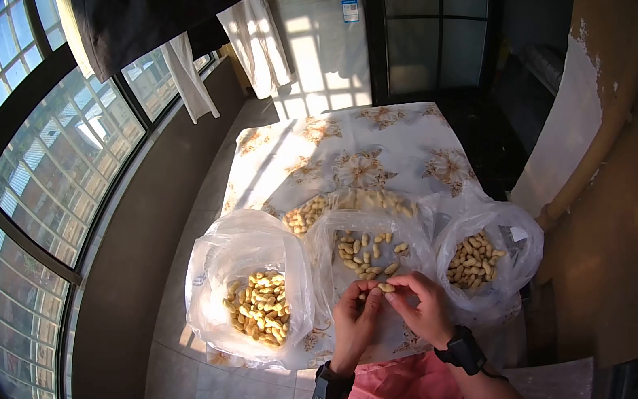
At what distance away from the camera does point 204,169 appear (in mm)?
1474

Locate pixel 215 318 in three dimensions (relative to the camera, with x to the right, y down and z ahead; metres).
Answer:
(-0.185, 0.213, 0.378)

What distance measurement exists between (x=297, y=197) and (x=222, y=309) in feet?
0.935

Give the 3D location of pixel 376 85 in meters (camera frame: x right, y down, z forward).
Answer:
(0.303, -0.601, 1.189)

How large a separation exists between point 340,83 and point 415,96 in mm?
471

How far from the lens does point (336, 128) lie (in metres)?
0.657

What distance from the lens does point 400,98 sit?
1261 mm

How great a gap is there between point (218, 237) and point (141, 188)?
0.973 meters

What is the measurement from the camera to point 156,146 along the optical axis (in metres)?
1.084

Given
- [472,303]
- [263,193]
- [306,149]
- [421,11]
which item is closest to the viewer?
[472,303]

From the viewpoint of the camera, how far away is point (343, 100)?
1202mm

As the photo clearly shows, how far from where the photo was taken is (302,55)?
1.017 meters

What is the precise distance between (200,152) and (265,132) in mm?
948

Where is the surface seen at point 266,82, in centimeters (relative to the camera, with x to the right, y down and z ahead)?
(-24.3, -52.9, 101.7)

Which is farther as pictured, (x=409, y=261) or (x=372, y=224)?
(x=409, y=261)

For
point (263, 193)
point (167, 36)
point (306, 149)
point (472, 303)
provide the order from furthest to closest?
point (306, 149)
point (263, 193)
point (472, 303)
point (167, 36)

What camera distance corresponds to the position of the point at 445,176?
50.2 centimetres

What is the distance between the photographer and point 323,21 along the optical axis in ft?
2.886

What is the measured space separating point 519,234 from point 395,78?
1076 millimetres

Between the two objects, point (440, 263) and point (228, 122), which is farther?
point (228, 122)

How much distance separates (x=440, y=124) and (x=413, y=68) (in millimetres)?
724

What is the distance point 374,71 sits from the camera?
3.720 feet

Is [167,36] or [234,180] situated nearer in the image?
[167,36]
